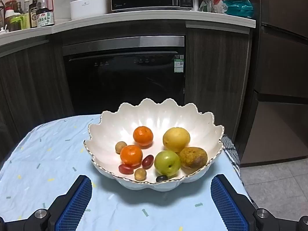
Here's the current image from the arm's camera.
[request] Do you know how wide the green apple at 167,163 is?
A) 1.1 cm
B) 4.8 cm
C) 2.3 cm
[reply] B
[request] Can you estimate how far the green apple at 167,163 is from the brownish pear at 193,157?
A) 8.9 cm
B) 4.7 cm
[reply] B
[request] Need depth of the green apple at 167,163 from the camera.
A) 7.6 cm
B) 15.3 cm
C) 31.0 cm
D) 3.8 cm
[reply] C
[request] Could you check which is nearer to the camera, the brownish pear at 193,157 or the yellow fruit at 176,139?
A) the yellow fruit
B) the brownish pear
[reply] B
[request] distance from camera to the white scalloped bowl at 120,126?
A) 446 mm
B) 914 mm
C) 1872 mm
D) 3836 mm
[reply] A
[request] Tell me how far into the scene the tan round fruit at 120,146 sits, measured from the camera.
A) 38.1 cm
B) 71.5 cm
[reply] A
